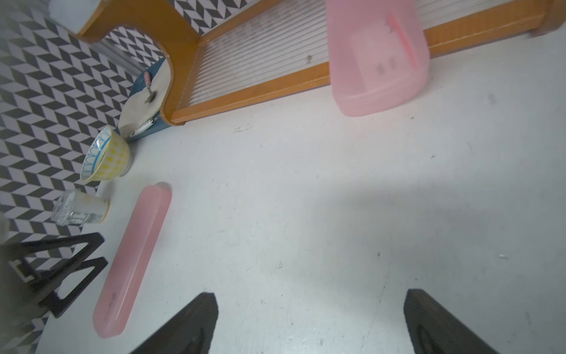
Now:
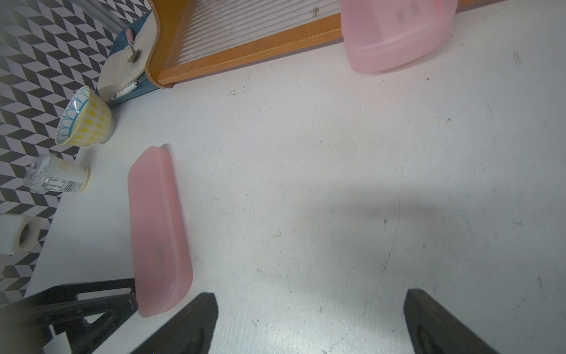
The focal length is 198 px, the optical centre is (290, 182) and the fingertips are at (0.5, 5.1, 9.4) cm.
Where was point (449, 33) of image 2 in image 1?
[429, 77]
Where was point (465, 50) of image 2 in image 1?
[444, 91]
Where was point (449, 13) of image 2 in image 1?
[423, 66]
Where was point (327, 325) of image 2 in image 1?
out of view
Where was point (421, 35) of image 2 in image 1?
[401, 84]
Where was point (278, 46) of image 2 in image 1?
[276, 90]
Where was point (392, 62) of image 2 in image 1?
[377, 108]
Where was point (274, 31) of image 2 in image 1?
[273, 76]
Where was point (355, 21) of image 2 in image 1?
[343, 73]
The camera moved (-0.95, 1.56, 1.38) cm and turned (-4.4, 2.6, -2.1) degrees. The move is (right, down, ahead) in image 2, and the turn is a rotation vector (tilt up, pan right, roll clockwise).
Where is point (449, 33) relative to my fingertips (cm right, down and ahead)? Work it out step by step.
Match in image 1: (429, 77)
Lens distortion: small
Corrected for the turn = (429, 77) rotated by (4.4, -2.6, 2.1) degrees = (426, 66)
Parallax in y = 66 - 33 = 33 px
Pixels from centre = 66 - 182 = -116 px
Depth = (focal length * move down - pixels from centre * move ahead) / parallax = (198 * 1.56 - (-116) * 1.38) / 33 = (308.88 - (-160.08)) / 33 = 468.96 / 33 = 14.2 cm
Right of the camera ≈ 11.4 cm
Down from the camera ≈ -10.0 cm
From the fingertips = (right, down, depth) - fingertips = (11.4, -10.0, 14.2) - (0.5, 5.1, 9.4) = (10.9, -15.1, 4.8) cm
Would the fingertips close on that exact spot? no
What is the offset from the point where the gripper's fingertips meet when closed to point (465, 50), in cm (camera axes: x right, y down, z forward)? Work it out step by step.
Match in image 1: (444, 91)
Lens distortion: small
Corrected for the turn = (444, 91) rotated by (4.4, -2.6, 2.1) degrees = (439, 81)
Parallax in y = 81 - 50 = 31 px
Pixels from centre = 81 - 182 = -101 px
Depth = (focal length * move down - pixels from centre * move ahead) / parallax = (198 * 1.56 - (-101) * 1.38) / 31 = (308.88 - (-139.38)) / 31 = 448.26 / 31 = 14.5 cm
Right of the camera ≈ 12.7 cm
Down from the camera ≈ -9.1 cm
From the fingertips = (right, down, depth) - fingertips = (12.7, -9.1, 14.5) - (0.5, 5.1, 9.4) = (12.2, -14.2, 5.1) cm
Would the fingertips close on that exact spot? no
